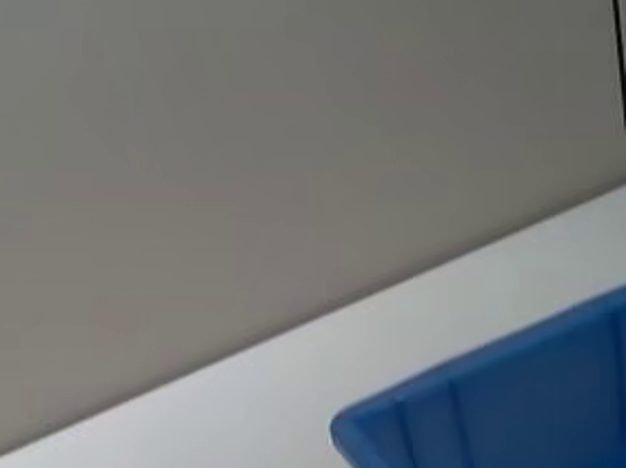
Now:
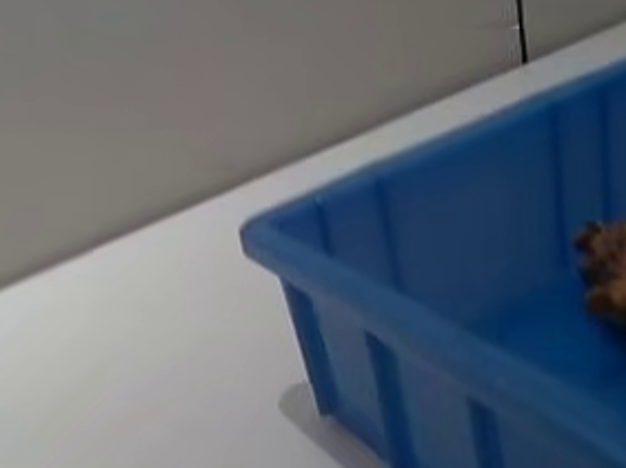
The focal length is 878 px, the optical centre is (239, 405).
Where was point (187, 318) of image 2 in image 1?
[292, 450]
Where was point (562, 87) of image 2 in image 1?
[625, 292]
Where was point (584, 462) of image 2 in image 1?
out of view
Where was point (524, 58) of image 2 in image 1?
out of view
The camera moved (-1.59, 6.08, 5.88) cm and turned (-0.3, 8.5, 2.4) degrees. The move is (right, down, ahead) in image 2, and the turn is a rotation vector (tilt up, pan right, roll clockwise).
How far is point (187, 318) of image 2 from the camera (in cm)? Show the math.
In image 1: (292, 450)
Lens distortion: small
With the camera's turn undone = (292, 450) rotated by (0.3, -8.5, -2.4) degrees = (163, 446)
Disparity in y = 446 - 318 = 128 px
Pixels from centre = 446 - 405 = 41 px
Depth = (focal length * move down - pixels from centre * move ahead) / disparity = (878 * 6.08 - 41 * 5.88) / 128 = (5338.24 - 241.08) / 128 = 5097.16 / 128 = 39.8 cm
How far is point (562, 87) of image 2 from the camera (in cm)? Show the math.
In image 1: (625, 292)
Lens distortion: small
With the camera's turn undone = (625, 292) rotated by (0.3, -8.5, -2.4) degrees = (474, 281)
Disparity in y = 281 - 87 = 194 px
Pixels from centre = 281 - 405 = -124 px
Depth = (focal length * move down - pixels from centre * move ahead) / disparity = (878 * 6.08 - (-124) * 5.88) / 194 = (5338.24 - (-729.12)) / 194 = 6067.36 / 194 = 31.3 cm
